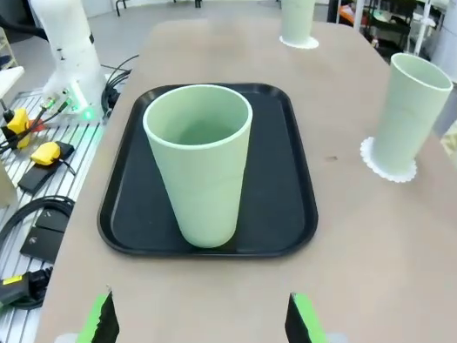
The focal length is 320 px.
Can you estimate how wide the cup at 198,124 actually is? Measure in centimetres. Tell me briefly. From the image, the width of the cup at 198,124 is estimated at 7.3 cm.
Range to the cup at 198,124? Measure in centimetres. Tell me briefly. Along the camera's viewing axis, the cup at 198,124 is 29.0 cm out.
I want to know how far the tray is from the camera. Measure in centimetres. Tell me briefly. The tray appears at a camera distance of 36.3 cm.
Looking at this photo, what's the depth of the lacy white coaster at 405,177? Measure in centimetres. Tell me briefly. The lacy white coaster at 405,177 sits 38.5 cm from the camera.
